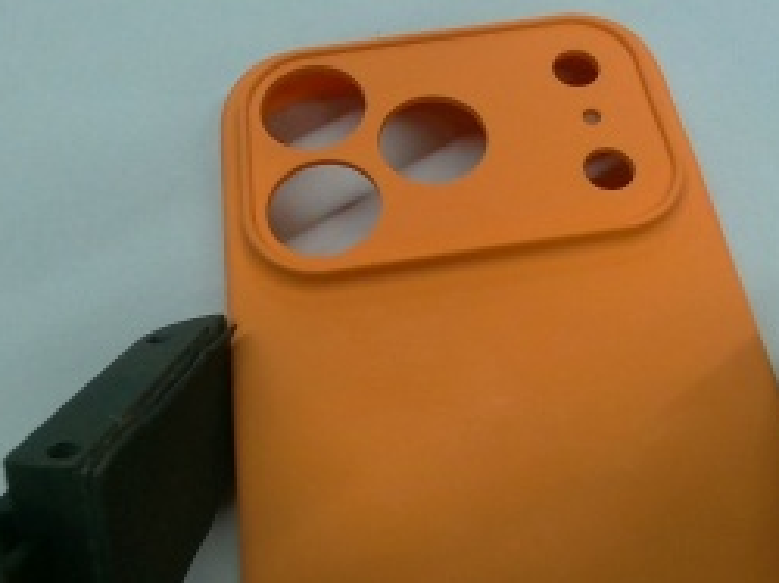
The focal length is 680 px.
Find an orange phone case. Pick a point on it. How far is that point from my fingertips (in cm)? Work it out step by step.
Where the fingertips would meet: at (495, 353), depth: about 11.2 cm
Orange phone case: at (528, 494), depth: about 7.9 cm
Ahead = object depth - fingertip depth = 7.9 - 11.2 = -3.3 cm
Right of the fingertips: about 0.1 cm
Down from the fingertips: about 1.5 cm
Total distance = sqrt(ahead^2 + right^2 + down^2) = sqrt((-3.3)^2 + 0.1^2 + 1.5^2) = 3.6 cm
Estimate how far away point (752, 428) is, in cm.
8.2
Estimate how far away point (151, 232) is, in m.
0.113
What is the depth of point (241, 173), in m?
0.093
